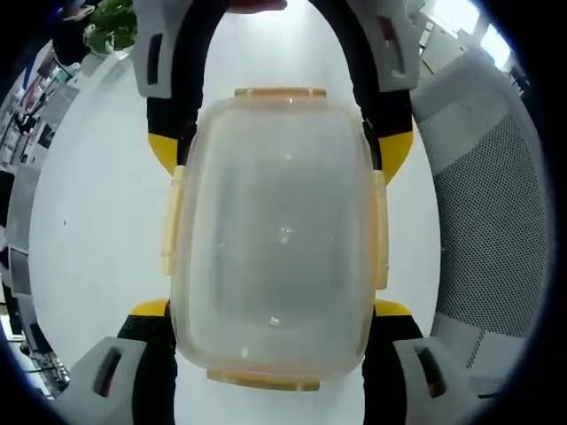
(1) Pixel x=240, y=232 is how far from the camera? (in centimetres)
Solution: approximately 13.5 centimetres
(2) Could you tell me how far apart pixel x=307, y=75 and pixel x=411, y=245 really are? (in centimetres)
Solution: approximately 24.0 centimetres
(3) Depth of pixel x=122, y=266 from the viewer? (in centimetres)
Solution: approximately 16.1 centimetres
(4) camera to pixel x=411, y=245 distance pls
(in centimetres)
Solution: approximately 14.9 centimetres
